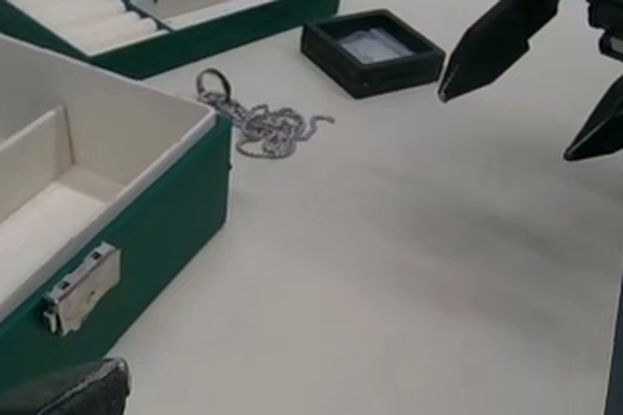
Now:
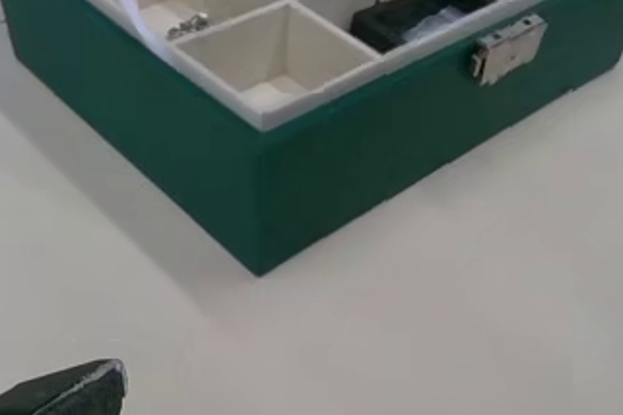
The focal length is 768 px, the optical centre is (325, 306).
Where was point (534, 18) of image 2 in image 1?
[103, 247]
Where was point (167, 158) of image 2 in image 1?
out of view
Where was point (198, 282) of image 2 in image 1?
out of view
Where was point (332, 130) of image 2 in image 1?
out of view
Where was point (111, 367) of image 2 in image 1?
on the gripper
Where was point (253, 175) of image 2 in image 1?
out of view
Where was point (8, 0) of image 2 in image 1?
out of view
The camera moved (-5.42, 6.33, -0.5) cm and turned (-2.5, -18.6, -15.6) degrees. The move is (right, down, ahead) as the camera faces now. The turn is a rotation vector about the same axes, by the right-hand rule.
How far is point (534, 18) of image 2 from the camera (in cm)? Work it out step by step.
Same point in image 1: (103, 247)
Lens distortion: small
With the camera's turn undone = (103, 247) rotated by (2.5, 18.6, 15.6) degrees = (382, 193)
Disparity in y = 193 - 18 = 175 px
Pixels from centre = 193 - 306 = -113 px
Depth = (focal length * move down - pixels from centre * move ahead) / disparity = (768 * 6.33 - (-113) * (-0.5)) / 175 = (4861.44 - 56.5) / 175 = 4804.94 / 175 = 27.5 cm
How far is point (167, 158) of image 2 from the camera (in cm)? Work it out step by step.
Same point in image 1: out of view, so can't triangulate
Depth ~ 26.1 cm
